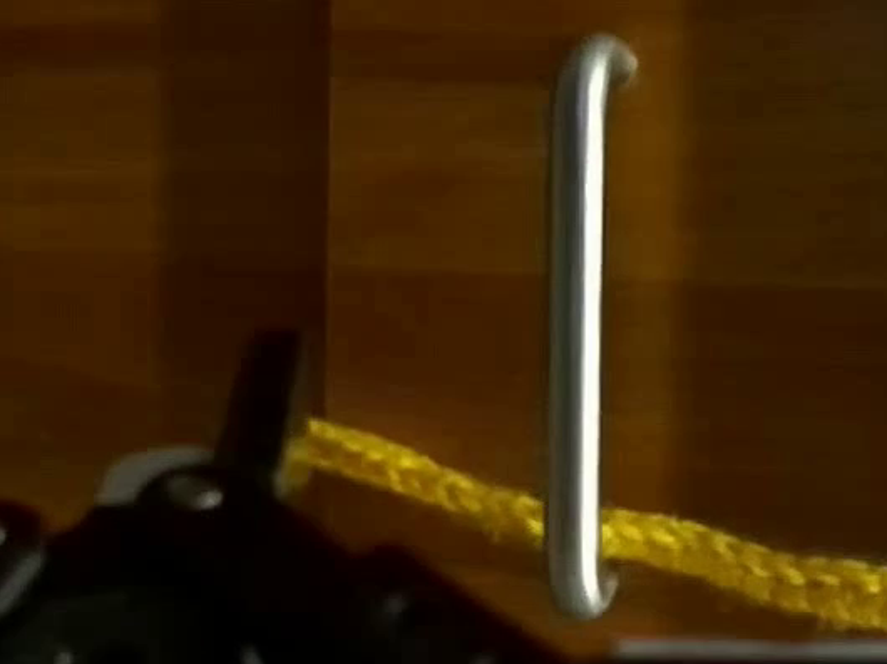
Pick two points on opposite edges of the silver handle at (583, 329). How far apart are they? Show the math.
Real span: about 10.0 cm
Edges: (572, 614), (596, 36)
Span in the image = sqrt((596 - 572)^2 + (614 - 36)^2) = 578 px
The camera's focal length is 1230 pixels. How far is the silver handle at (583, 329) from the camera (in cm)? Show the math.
Depth = focal length * real span / span in the image = 1230 * 10.0 / 578 = 21.3 cm
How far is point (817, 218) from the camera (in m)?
0.213
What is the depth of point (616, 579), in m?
0.222
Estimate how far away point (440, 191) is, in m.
0.238
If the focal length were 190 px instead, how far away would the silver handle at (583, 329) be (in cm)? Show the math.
Depth = focal length * real span / span in the image = 190 * 10.0 / 578 = 3.3 cm
